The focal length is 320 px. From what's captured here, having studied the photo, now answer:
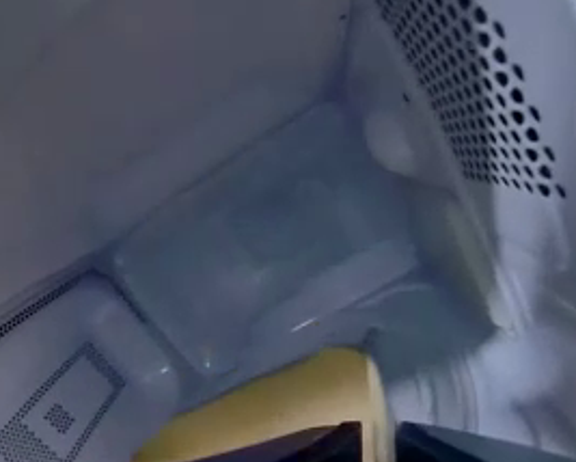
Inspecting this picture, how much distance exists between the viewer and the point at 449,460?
62 mm

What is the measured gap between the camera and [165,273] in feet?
1.097

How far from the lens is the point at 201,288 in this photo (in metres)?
0.331

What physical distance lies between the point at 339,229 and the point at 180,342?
0.216 meters

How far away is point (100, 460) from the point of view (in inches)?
8.75

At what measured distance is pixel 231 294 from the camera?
32.6cm

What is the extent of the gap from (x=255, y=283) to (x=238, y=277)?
0.018 meters

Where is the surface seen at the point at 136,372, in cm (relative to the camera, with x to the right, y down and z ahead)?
(-15.7, 13.6, 30.8)

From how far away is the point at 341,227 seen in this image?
0.283m

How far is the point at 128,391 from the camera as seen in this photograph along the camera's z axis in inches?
11.38

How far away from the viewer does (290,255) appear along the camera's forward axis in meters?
0.306

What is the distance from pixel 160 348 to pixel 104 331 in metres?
0.063

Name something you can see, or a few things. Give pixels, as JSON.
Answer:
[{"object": "yellow food container", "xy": [290, 424]}]

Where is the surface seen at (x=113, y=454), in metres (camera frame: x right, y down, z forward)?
(-0.158, 0.180, 0.235)
